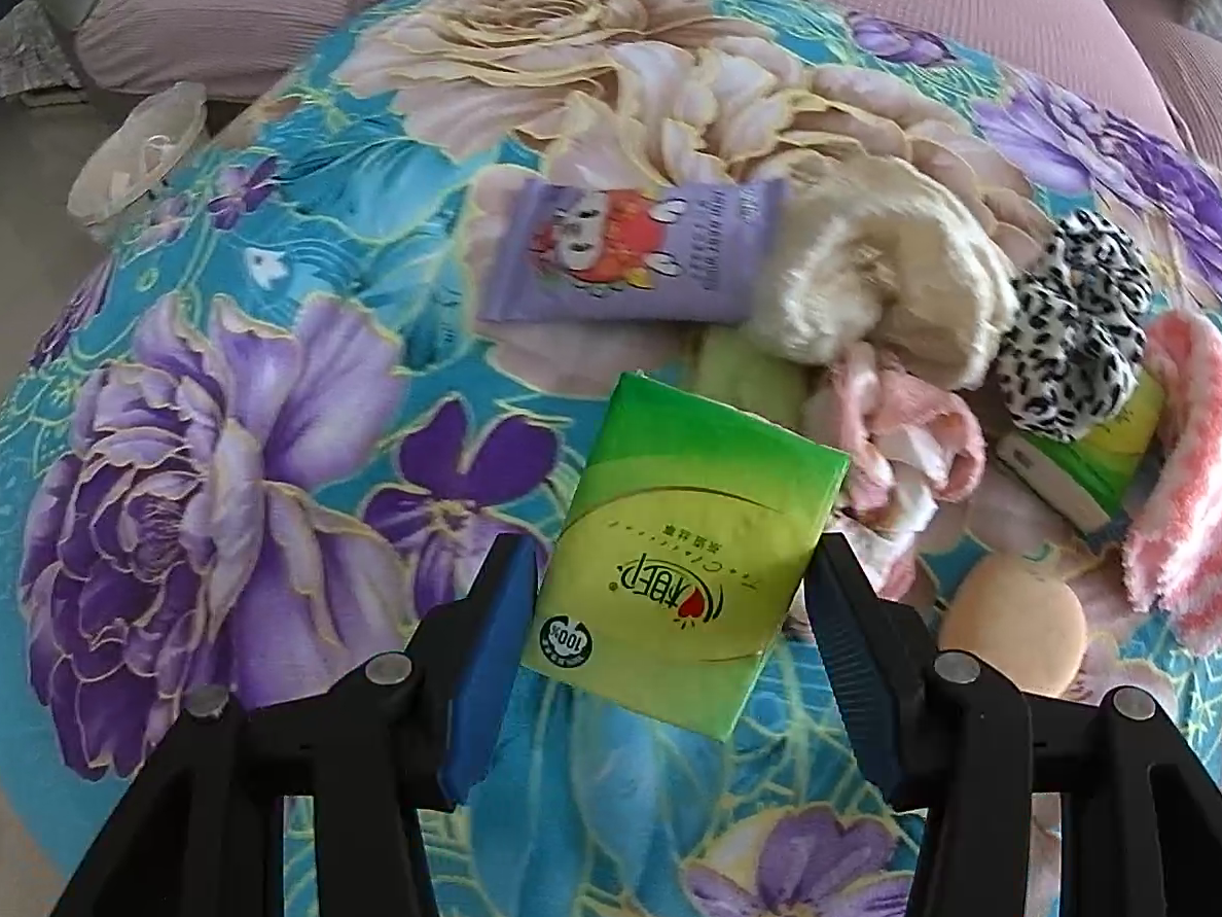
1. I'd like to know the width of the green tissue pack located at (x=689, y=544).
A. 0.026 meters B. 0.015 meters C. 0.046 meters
C
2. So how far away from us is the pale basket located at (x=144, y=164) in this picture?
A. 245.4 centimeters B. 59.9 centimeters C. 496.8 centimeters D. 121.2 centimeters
B
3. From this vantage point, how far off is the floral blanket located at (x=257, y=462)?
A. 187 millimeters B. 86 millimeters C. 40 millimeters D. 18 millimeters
A
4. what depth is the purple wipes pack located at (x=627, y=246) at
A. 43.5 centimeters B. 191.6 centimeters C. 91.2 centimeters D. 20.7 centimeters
D
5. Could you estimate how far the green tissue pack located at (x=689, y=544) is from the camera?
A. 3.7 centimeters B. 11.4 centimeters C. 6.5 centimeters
B
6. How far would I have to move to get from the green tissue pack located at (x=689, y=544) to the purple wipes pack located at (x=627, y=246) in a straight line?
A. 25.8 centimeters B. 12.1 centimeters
B
